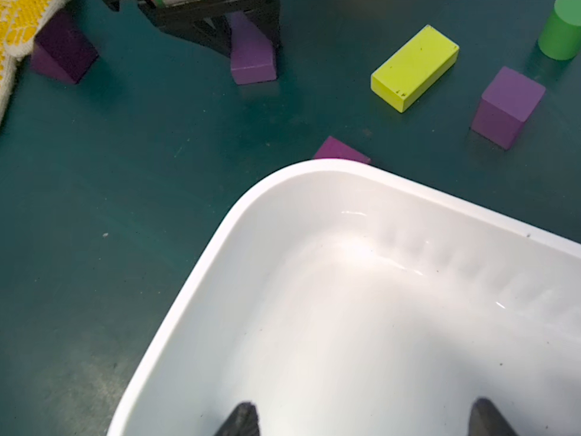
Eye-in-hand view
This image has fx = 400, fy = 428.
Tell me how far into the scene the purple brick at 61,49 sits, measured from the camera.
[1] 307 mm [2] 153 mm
[1]
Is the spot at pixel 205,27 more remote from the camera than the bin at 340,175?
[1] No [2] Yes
[2]
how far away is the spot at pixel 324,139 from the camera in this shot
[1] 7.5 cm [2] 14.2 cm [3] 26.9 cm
[3]
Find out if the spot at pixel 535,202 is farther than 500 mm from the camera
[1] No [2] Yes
[1]
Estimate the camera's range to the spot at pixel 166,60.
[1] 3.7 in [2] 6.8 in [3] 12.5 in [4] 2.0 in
[3]
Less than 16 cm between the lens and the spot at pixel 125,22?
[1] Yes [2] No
[2]
